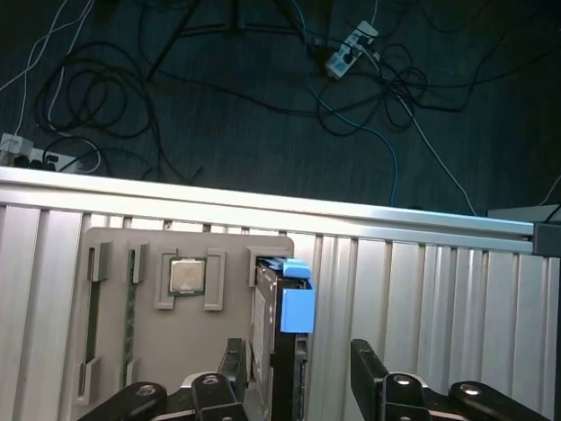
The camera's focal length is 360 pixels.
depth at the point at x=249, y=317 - 36 cm
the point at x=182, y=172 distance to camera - 119 cm
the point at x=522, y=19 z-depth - 137 cm
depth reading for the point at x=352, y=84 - 128 cm
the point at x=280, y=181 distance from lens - 123 cm
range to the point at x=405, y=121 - 130 cm
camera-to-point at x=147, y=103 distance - 119 cm
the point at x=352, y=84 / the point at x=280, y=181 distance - 44 cm
